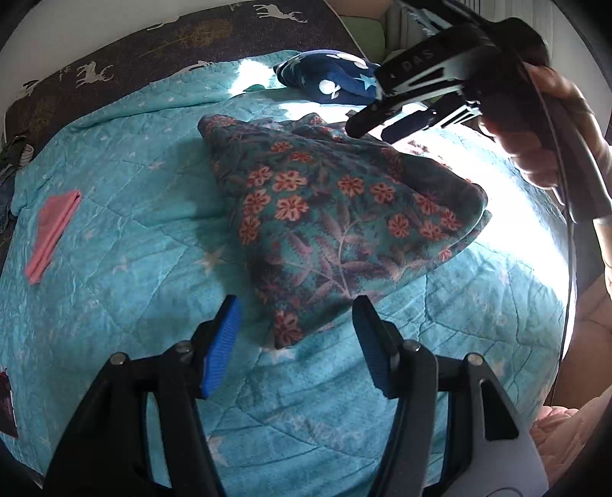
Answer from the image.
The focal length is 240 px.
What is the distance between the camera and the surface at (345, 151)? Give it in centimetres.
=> It's 20.4 cm away.
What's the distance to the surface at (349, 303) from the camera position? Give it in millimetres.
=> Around 127 mm.
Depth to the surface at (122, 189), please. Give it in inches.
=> That's 9.9 in.
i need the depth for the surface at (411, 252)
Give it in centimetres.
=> It's roughly 14.4 cm from the lens.
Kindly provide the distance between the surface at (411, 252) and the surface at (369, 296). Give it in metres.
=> 0.043 m
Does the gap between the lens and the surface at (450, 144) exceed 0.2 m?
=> yes
